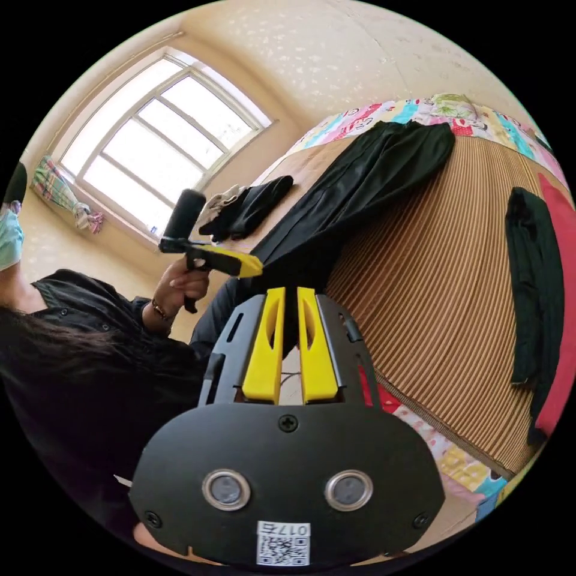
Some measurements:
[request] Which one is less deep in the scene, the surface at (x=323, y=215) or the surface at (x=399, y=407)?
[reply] the surface at (x=399, y=407)
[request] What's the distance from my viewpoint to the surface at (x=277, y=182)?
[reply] 24.5 inches
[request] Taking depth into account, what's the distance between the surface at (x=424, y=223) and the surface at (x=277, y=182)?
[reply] 23.3 inches
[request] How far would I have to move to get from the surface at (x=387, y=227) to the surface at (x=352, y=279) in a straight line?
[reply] 5.4 inches
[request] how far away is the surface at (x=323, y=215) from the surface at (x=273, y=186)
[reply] 14.6 inches
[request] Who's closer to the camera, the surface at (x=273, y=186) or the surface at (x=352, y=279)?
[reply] the surface at (x=352, y=279)
